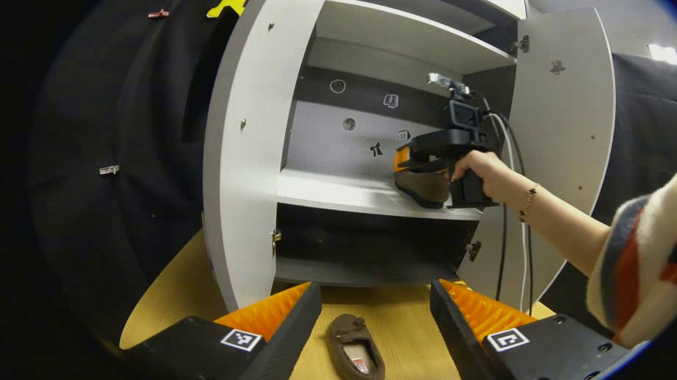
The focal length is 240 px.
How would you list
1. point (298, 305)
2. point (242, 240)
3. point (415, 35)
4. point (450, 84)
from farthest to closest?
point (415, 35) → point (450, 84) → point (242, 240) → point (298, 305)

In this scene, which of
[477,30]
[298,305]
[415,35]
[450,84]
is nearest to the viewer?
[298,305]

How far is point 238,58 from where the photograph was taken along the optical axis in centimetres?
12.6

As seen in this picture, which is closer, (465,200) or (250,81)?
(250,81)

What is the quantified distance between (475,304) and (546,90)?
1.628 feet

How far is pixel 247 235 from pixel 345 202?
0.230 m

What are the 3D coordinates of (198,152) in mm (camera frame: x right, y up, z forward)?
(-541, 147, 772)

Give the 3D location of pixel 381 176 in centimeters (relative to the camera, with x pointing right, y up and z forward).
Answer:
(13.3, 4.7, 71.7)

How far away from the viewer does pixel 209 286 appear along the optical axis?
505mm

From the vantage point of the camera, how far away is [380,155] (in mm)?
693

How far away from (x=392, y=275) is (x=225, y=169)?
48.1 cm

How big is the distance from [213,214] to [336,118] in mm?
553

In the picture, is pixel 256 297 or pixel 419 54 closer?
pixel 256 297

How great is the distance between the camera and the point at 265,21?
134 millimetres

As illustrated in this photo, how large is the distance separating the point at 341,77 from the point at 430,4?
38.8cm

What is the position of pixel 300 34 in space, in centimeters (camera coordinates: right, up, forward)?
(-6.7, 25.2, 27.0)

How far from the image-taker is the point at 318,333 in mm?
439

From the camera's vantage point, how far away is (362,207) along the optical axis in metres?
0.444

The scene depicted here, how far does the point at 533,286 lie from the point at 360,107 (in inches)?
26.29

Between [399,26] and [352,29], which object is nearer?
[399,26]

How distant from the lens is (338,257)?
0.573m

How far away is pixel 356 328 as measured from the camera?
0.414m

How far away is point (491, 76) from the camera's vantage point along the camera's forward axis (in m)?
0.480
